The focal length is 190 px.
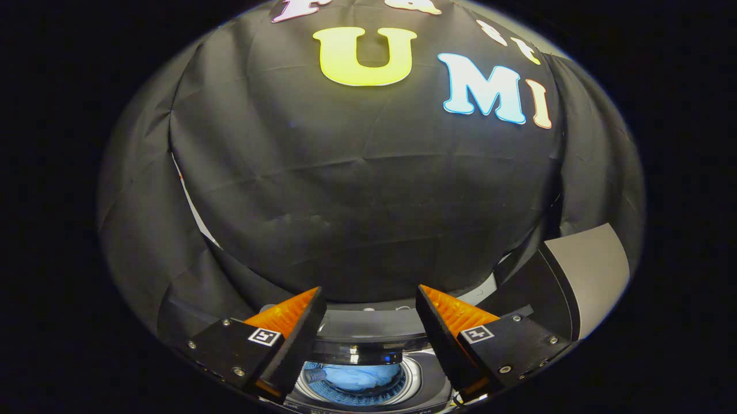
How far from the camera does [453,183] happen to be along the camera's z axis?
632 mm

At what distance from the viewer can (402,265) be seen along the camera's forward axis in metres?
0.82

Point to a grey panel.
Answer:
(593, 270)

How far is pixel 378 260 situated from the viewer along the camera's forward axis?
2.561 feet

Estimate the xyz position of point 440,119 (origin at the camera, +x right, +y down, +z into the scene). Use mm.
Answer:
(219, -352, 509)

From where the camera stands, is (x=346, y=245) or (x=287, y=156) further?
(x=346, y=245)

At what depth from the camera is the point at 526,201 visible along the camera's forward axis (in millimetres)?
697

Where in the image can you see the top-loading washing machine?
[429,376]

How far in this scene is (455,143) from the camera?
0.55m

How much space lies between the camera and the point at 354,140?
51.9 centimetres

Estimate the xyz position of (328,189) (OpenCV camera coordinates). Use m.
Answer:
(-0.140, -0.092, 0.579)

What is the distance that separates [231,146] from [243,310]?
2.272ft

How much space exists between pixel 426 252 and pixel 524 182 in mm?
599

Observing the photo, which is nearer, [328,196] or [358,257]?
[328,196]

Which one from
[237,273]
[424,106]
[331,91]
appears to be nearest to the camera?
[331,91]

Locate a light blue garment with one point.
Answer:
(360, 376)

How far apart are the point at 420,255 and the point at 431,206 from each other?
27.2cm

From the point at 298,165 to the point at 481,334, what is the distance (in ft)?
1.89

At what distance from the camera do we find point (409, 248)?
2.522 feet

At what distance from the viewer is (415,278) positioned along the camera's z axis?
0.90 meters
